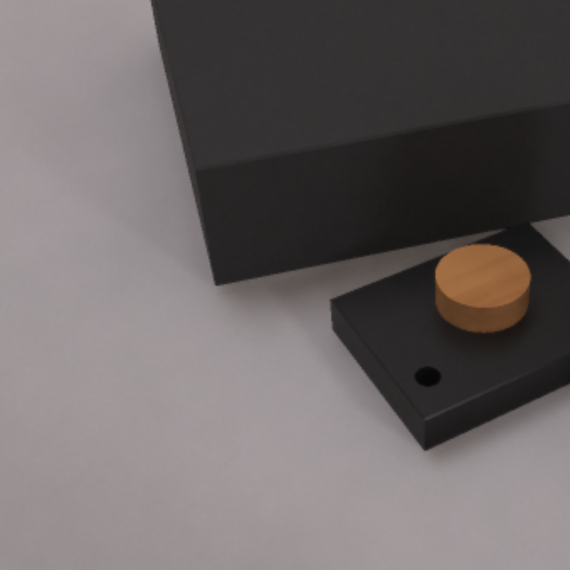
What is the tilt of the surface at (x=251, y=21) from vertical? About 90 deg.
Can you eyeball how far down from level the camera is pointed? About 42 deg.
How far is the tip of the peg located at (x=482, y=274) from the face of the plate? About 10 millimetres.
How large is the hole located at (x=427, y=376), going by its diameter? About 7 millimetres.
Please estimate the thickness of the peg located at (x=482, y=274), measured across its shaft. About 28 millimetres.
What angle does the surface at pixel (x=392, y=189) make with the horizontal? About 90 deg.
